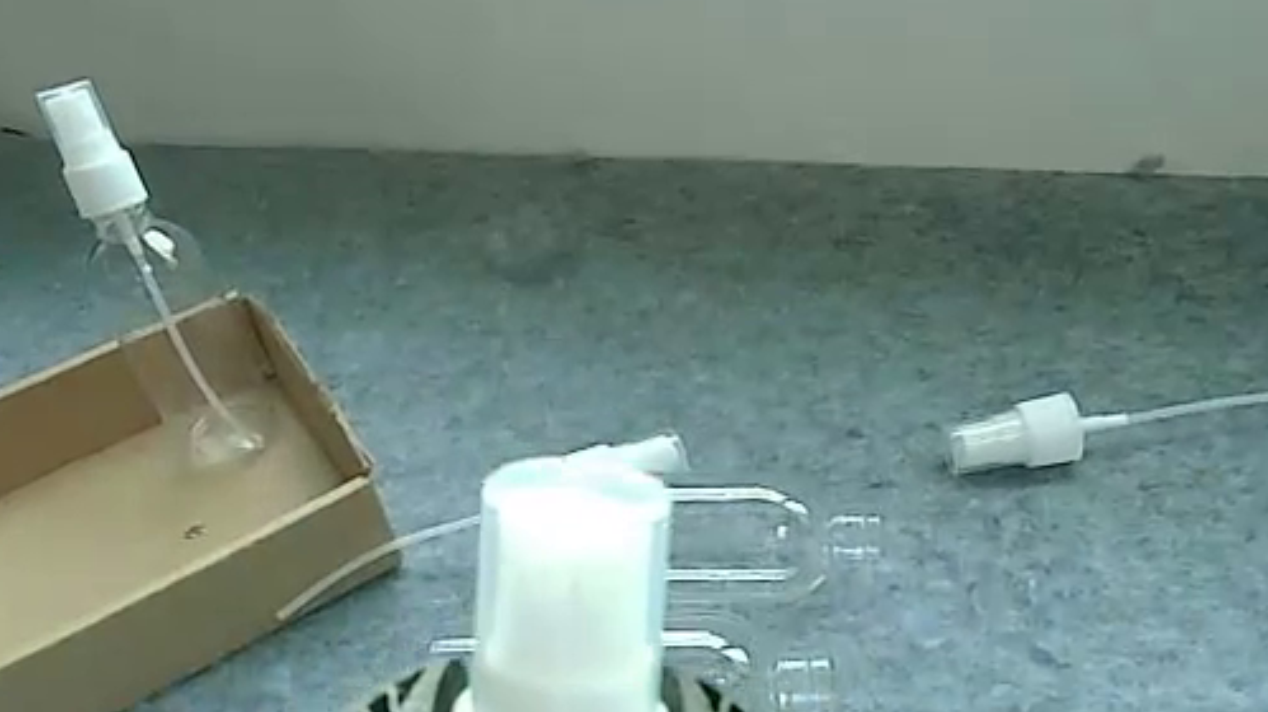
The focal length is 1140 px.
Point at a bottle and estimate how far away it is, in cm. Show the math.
Location: (189, 362)
Edge pixels: (56, 88), (241, 459)
Apparent size = sqrt((241 - 56)^2 + (459 - 88)^2) = 415 px
Real size: about 14.6 cm
Distance from the camera = focal length * real size / apparent size = 1140 * 14.6 / 415 = 40.1 cm
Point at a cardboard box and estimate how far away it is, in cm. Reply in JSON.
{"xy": [59, 570], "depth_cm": 41.9}
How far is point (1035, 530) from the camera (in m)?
0.361
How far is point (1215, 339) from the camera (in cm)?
41.0
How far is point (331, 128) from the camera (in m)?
0.636
